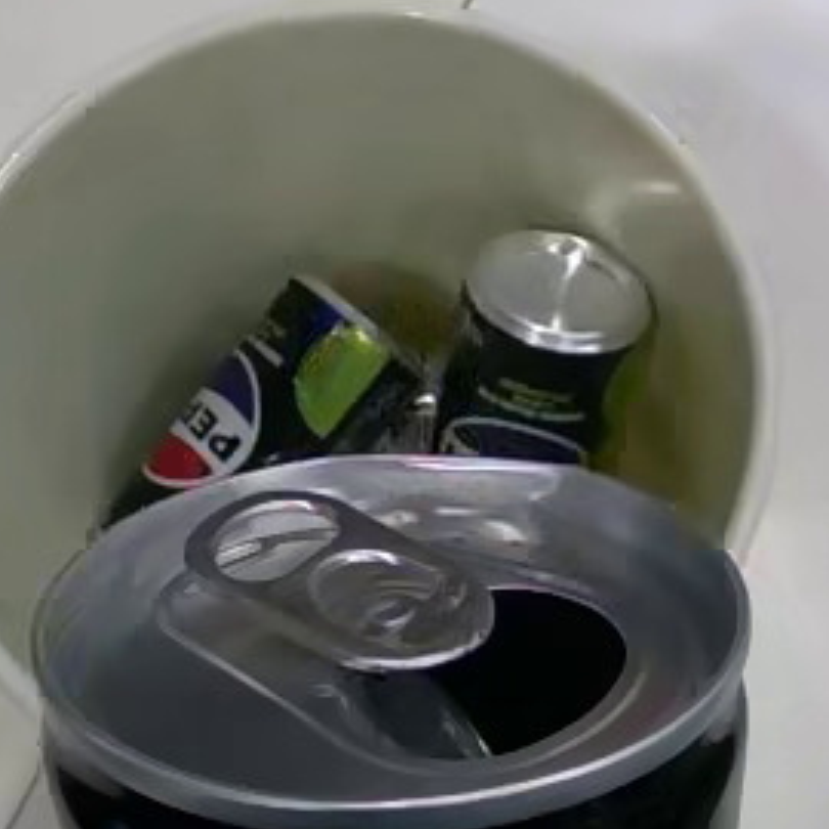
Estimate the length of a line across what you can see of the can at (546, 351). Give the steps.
True size ≈ 4.3 cm
Opposite edges: (459, 332), (615, 366)
Apparent size = sqrt((615 - 459)^2 + (366 - 332)^2) = 160 px
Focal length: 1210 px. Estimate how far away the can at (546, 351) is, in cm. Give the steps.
Distance = focal length * true size / apparent size = 1210 * 4.3 / 160 = 32.5 cm
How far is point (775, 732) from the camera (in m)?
0.478
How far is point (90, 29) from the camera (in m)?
0.574
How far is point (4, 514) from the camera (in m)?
0.320
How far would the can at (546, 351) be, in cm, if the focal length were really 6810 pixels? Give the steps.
Distance = focal length * true size / apparent size = 6810 * 4.3 / 160 = 183.0 cm
